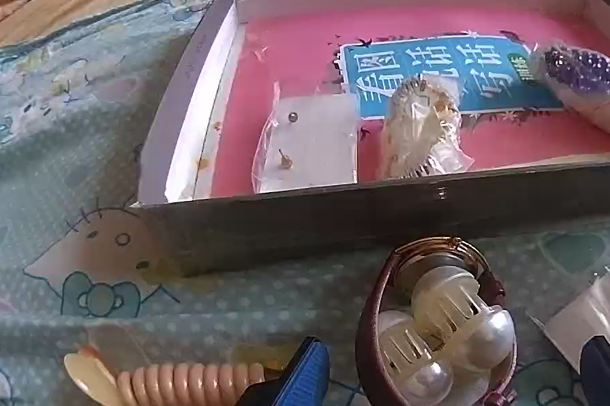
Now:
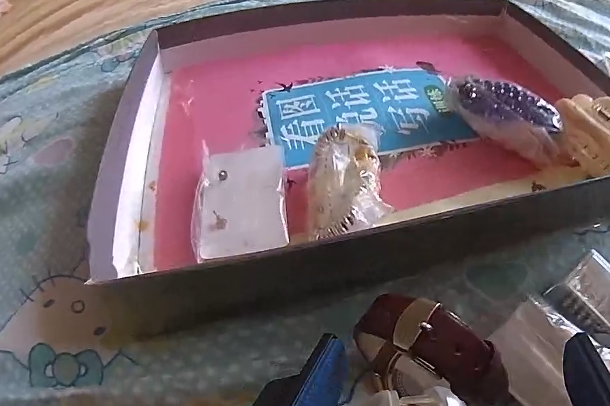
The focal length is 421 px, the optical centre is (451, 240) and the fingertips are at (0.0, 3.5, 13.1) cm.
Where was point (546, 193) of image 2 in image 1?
out of view
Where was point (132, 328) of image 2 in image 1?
[178, 264]
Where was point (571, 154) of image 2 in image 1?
out of view
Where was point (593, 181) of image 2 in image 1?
out of view
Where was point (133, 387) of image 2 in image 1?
[169, 324]
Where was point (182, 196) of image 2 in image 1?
[248, 137]
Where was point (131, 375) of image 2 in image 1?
[168, 312]
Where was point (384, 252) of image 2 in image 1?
[458, 209]
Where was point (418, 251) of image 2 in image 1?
[494, 211]
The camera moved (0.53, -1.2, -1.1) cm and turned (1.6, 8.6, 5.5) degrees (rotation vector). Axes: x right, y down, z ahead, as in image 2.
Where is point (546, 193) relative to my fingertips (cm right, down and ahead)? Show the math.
In image 1: out of view, so can't triangulate
Depth by eye ~ 17.3 cm
Right of the camera = (x - centre x) * depth / focal length = (546 - 451) * 17.3 / 421 = 3.9 cm
Down from the camera = (y - centre y) * depth / focal length = (193 - 240) * 17.3 / 421 = -1.9 cm
From the fingertips = (right, down, depth) - fingertips = (3.9, -1.9, 17.3) - (0.0, 3.5, 13.1) = (3.9, -5.4, 4.2) cm
Would the fingertips close on that exact spot? no
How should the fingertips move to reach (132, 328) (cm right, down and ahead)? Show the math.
In image 1: (178, 264)
Lens distortion: too large to triangulate
Depth by eye ~ 12.7 cm
Right of the camera ~ -12.5 cm
Down from the camera ~ 3.5 cm
From the fingertips = (right, down, depth) - fingertips = (-12.5, 3.5, 12.7) - (0.0, 3.5, 13.1) = (-12.5, 0.0, -0.4) cm
Would the fingertips close on that exact spot? no
